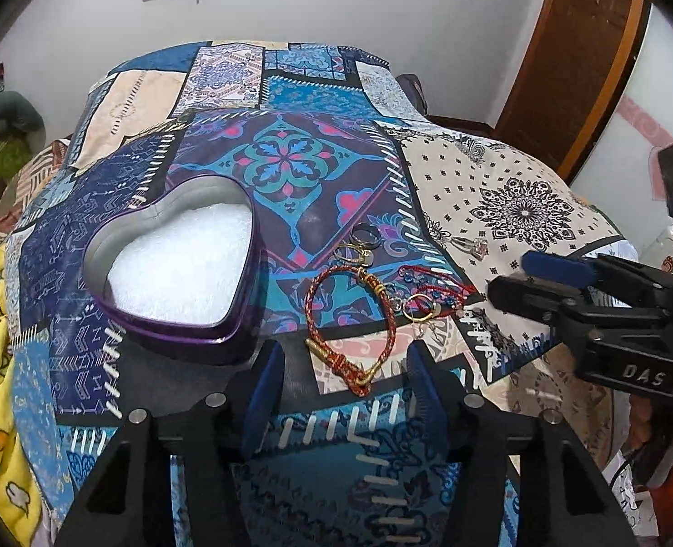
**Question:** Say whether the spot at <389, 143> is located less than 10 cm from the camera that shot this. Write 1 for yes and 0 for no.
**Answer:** 0

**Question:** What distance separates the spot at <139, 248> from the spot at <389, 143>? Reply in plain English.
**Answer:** A string stretched from the spot at <139, 248> to the spot at <389, 143> would measure 21.8 cm.

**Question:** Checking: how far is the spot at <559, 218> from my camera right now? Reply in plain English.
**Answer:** The spot at <559, 218> appears at a camera distance of 19.1 cm.

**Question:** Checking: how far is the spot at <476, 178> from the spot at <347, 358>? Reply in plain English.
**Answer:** Going straight from the spot at <476, 178> to the spot at <347, 358> covers 23.5 cm.

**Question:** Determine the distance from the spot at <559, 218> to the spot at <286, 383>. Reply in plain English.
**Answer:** distance from the spot at <559, 218> to the spot at <286, 383> is roughly 25.7 cm

